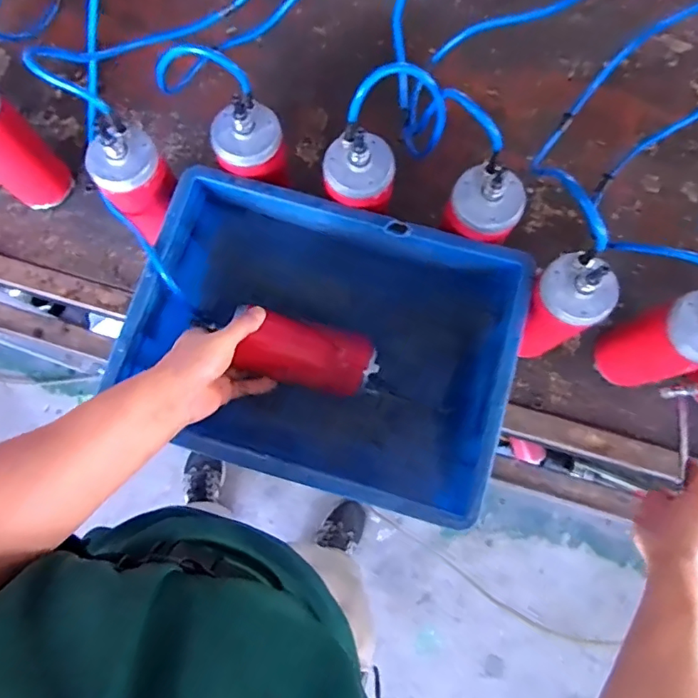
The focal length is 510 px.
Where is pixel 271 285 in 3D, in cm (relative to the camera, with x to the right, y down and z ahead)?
(-9.5, -7.6, 61.1)

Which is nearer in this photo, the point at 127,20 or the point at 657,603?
the point at 657,603

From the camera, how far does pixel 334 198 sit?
56.3 cm

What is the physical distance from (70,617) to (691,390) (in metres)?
0.65

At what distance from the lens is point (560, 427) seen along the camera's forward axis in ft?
2.13

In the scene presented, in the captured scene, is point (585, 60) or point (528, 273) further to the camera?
point (585, 60)

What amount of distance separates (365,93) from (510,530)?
1.20m

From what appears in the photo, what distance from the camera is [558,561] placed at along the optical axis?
1.33 metres

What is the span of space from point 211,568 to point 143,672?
157 mm

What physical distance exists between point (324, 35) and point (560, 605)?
1398 millimetres

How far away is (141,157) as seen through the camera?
0.54 meters

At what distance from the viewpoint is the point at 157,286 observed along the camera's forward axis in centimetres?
54.4

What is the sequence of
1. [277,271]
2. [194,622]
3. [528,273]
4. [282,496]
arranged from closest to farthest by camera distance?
1. [194,622]
2. [528,273]
3. [277,271]
4. [282,496]

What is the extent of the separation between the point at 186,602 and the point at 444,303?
0.41 metres

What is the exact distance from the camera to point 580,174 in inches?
28.26

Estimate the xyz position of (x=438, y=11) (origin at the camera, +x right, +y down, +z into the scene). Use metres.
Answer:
(0.135, -0.510, 0.776)

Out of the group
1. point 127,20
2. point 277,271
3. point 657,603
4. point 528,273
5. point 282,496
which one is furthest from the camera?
point 282,496

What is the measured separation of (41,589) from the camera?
12.49 inches

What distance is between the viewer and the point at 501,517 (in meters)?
1.34

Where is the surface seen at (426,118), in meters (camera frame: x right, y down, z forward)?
(0.086, -0.255, 0.567)

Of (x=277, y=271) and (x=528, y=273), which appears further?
(x=277, y=271)

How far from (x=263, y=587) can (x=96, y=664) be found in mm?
187

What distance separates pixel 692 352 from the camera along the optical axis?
504mm
